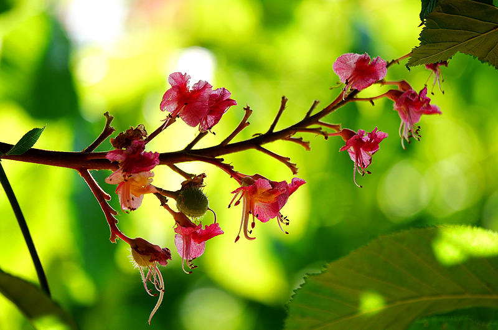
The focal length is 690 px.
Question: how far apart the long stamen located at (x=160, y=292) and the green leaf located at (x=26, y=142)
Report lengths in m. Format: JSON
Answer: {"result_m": 0.072}

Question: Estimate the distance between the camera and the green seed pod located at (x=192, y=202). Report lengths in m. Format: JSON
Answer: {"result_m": 0.240}

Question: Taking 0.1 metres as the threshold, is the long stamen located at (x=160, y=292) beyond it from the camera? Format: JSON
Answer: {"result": true}

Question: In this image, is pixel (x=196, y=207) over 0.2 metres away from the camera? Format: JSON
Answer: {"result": true}

